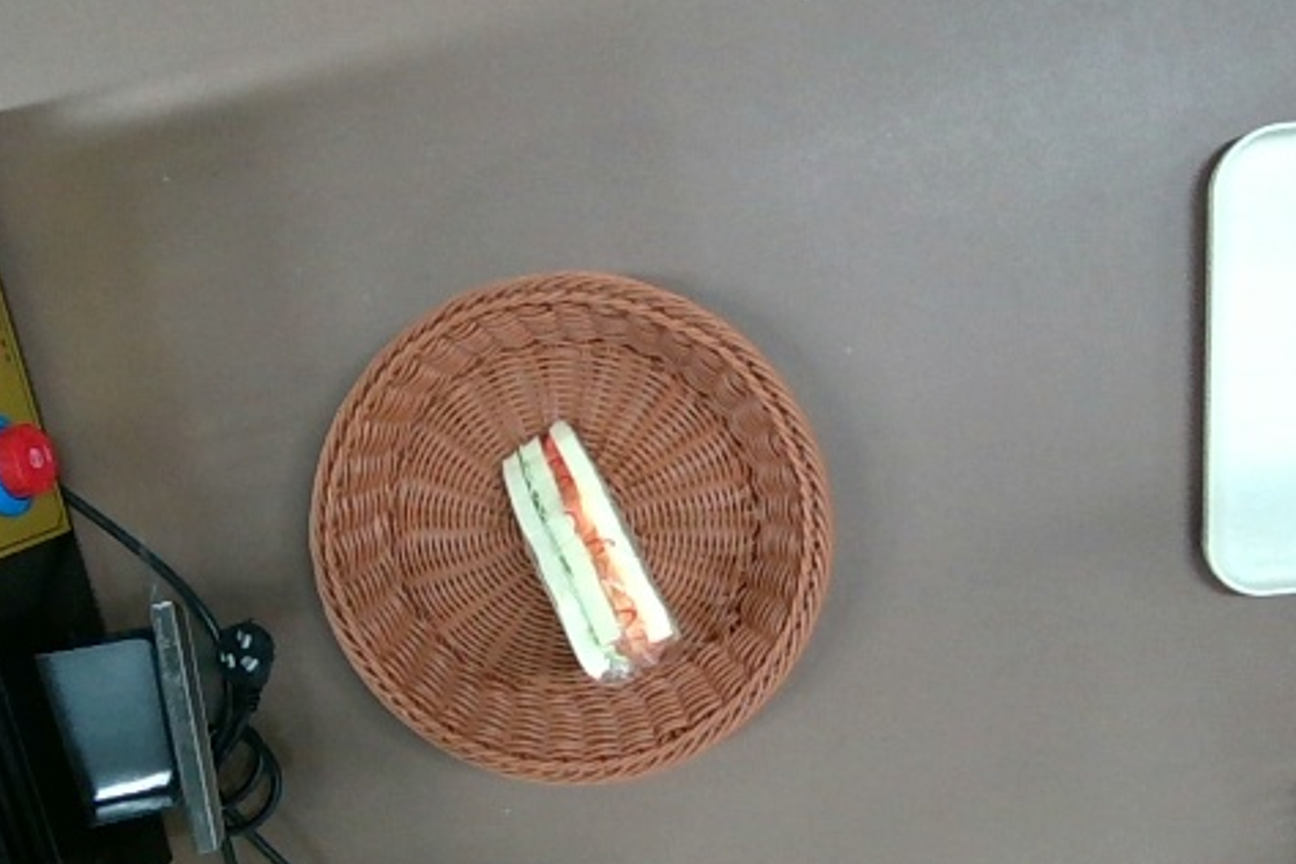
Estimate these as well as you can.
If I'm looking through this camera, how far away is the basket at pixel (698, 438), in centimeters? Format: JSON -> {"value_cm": 61.6}
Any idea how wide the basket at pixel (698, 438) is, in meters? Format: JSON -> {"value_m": 0.289}
